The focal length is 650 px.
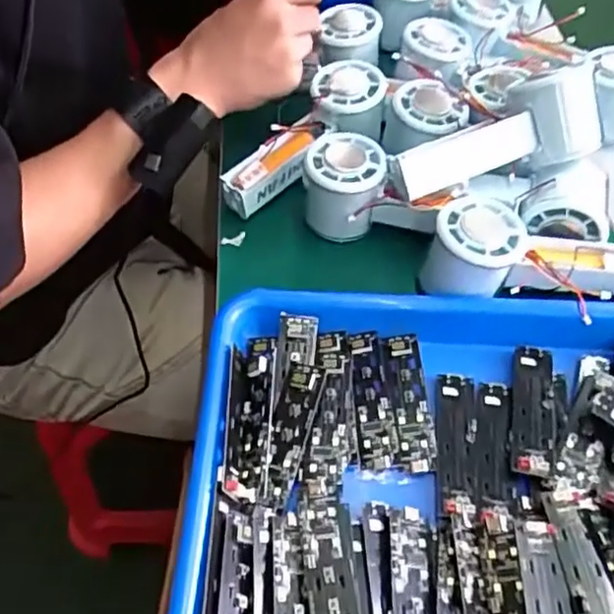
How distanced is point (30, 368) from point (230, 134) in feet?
0.982

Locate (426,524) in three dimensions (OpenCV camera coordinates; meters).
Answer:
(0.064, 0.117, 0.346)

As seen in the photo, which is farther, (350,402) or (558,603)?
(350,402)

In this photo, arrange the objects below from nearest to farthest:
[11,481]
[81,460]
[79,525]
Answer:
[81,460] < [79,525] < [11,481]

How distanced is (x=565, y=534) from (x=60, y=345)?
46.7cm

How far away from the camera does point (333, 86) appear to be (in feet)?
1.625

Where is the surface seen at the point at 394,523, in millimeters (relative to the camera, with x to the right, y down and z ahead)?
(46, 115, 342)

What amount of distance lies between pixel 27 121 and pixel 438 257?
0.324 meters

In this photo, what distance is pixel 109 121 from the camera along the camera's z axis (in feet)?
1.554

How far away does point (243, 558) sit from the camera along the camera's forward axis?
328mm

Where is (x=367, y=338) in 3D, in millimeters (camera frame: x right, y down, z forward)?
(38, 20, 411)

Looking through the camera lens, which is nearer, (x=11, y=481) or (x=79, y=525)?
(x=79, y=525)

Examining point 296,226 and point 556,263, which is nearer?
point 556,263

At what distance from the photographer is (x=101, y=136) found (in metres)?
0.477

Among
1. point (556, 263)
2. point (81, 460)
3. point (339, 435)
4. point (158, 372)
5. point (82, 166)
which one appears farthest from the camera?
point (81, 460)

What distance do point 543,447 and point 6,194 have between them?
36.4 centimetres

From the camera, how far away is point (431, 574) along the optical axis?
330 millimetres

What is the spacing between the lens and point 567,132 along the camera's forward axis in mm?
448

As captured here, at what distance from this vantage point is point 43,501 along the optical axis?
1176mm

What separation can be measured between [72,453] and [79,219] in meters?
0.486

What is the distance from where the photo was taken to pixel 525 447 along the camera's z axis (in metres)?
0.369

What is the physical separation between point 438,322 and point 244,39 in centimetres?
25.8

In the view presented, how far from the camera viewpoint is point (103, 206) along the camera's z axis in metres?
0.481
